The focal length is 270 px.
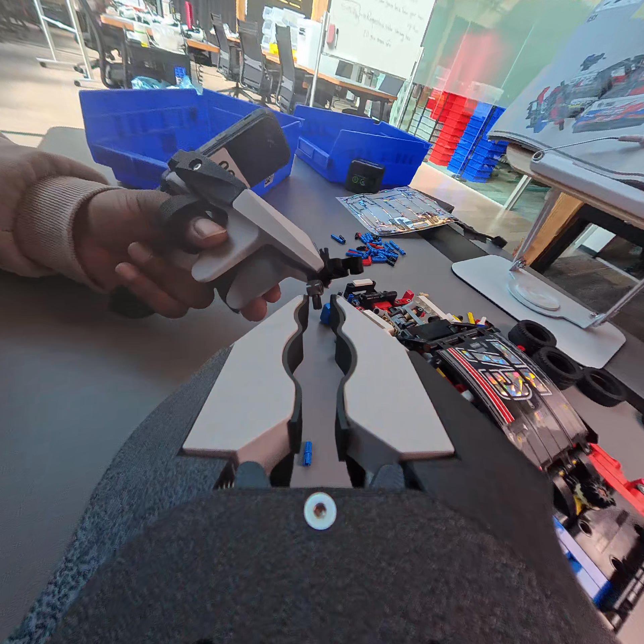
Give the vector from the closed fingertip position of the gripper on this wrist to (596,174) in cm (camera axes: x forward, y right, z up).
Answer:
(13.7, 29.4, 14.3)

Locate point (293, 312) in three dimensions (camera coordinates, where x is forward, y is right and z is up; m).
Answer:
(0.116, -0.012, 0.004)

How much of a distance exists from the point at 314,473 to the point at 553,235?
8.821ft

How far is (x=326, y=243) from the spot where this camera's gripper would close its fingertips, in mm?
275

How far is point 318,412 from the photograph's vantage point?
211mm

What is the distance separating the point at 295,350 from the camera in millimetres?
101

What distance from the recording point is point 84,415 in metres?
0.174

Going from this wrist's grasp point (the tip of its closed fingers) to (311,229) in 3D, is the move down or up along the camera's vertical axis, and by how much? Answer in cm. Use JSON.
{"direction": "up", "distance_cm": 13.3}

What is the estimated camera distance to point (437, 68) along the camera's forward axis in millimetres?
4047

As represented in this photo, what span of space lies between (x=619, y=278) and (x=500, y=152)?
9.098 ft

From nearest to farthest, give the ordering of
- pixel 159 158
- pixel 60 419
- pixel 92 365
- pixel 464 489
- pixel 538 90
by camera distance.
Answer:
1. pixel 464 489
2. pixel 60 419
3. pixel 92 365
4. pixel 538 90
5. pixel 159 158

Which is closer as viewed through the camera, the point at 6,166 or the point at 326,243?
the point at 6,166

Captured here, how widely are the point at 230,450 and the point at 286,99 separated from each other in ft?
12.649

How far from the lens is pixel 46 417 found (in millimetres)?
169

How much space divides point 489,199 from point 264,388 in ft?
15.307

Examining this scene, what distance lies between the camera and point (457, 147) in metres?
4.438

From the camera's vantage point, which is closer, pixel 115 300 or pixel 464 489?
pixel 464 489

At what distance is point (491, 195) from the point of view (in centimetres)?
390.8

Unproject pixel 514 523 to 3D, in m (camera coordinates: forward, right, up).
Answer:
(0.051, 0.037, -0.038)

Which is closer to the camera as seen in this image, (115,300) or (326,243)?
(115,300)

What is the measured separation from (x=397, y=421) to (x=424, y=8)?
357.6 centimetres

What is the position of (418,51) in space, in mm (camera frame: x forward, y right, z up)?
(2474, 886, 2480)

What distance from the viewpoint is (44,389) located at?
0.590ft

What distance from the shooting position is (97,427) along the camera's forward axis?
0.170m

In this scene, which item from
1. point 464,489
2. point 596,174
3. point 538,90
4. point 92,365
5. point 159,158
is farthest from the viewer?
point 159,158

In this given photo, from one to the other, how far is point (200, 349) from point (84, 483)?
0.351 feet

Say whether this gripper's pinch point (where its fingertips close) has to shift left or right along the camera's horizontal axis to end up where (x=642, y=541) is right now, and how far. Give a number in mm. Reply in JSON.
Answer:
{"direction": "right", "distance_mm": 172}
